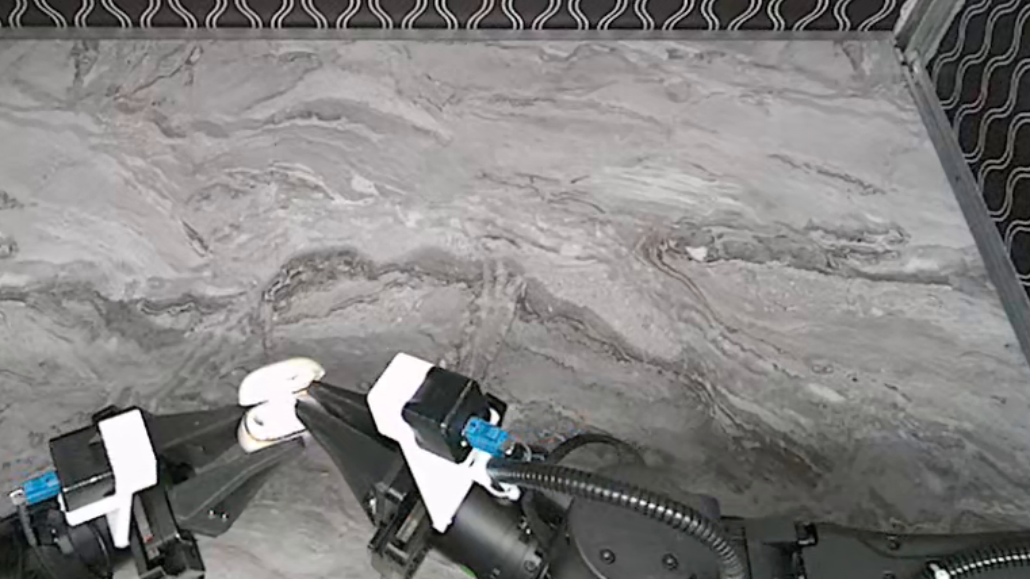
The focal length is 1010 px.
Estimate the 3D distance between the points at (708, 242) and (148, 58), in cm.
67.2
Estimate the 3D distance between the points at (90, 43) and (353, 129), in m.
0.34
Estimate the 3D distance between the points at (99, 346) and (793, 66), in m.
0.84
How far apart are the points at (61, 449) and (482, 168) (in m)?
0.68
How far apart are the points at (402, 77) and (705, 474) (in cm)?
54.0
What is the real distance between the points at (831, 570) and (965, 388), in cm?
57.1
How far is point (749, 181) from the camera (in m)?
1.10
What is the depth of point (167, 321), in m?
0.99
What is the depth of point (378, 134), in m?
1.14
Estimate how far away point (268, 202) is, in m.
1.08
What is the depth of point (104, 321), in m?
0.99
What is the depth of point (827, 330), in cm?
98.7
